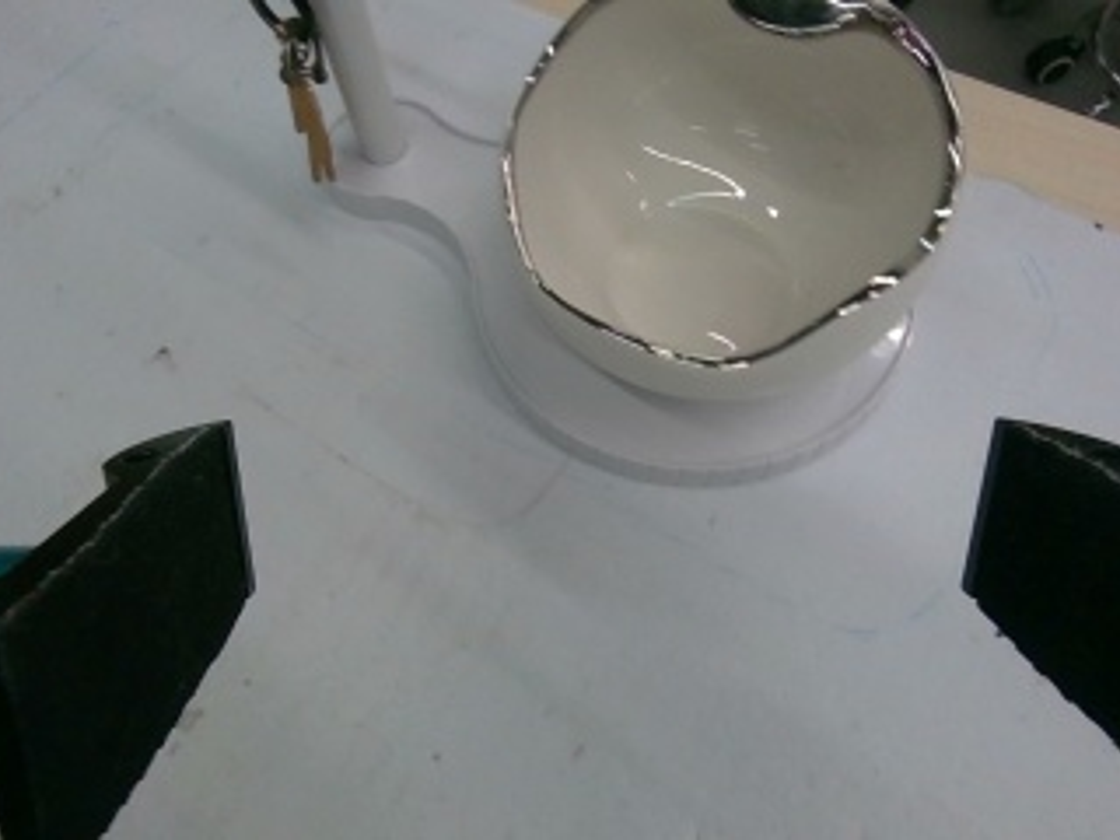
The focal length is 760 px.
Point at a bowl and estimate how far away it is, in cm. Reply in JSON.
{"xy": [733, 148], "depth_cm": 27.2}
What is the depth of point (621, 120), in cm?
26.3
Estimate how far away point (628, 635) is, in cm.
25.0
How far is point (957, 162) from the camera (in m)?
0.200
